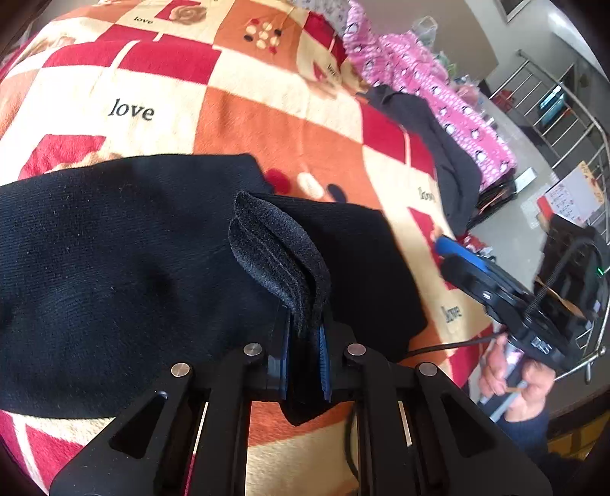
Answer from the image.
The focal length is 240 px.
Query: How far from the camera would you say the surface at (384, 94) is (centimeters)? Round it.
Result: 74 cm.
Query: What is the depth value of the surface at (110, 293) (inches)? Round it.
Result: 3 in.
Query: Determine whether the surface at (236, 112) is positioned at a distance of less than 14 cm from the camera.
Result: No.
